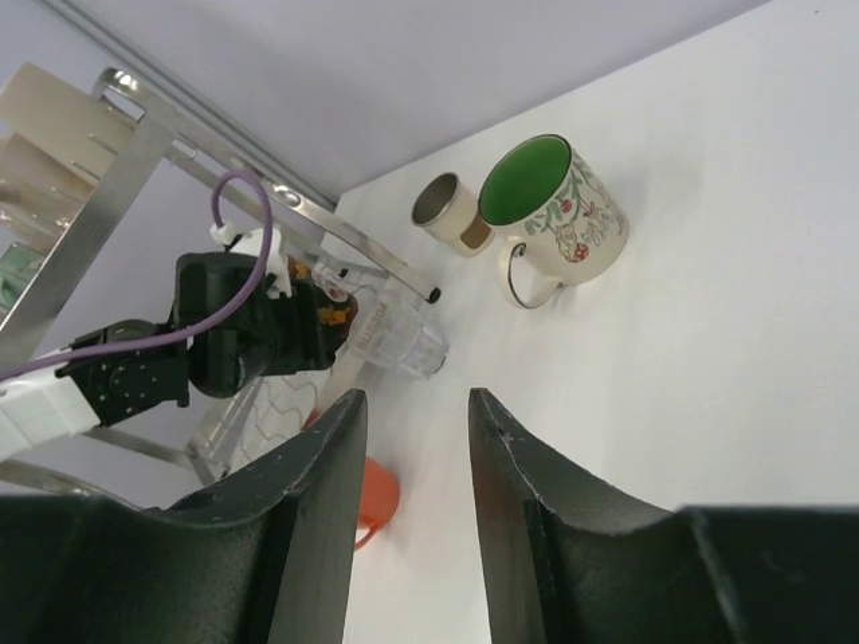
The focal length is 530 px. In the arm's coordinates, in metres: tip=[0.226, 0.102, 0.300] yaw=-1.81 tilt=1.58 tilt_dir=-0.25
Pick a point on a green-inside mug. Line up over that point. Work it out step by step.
Green-inside mug: pixel (559, 220)
Where the gripper would land: (740, 593)
Offset right in the image ≈ -0.016 m
Offset up in the image ≈ 0.281 m
Image right, in the arm's axes = (cos(yaw), sin(yaw)) = (cos(-1.81), sin(-1.81)) = (-0.237, -0.972)
Image up, in the arm's axes = (-sin(yaw), cos(yaw)) = (0.972, -0.237)
Move = offset right * image right + offset up * image up = -0.016 * (-0.237, -0.972) + 0.281 * (0.972, -0.237) = (0.277, -0.051) m
Target = tip + move = (0.226, 0.102) + (0.277, -0.051) = (0.503, 0.051) m
Length of the move = sqrt(0.277^2 + (-0.051)^2) = 0.282 m
Lined up before moving (within 0.02 m)? 0.282 >= 0.02, so no
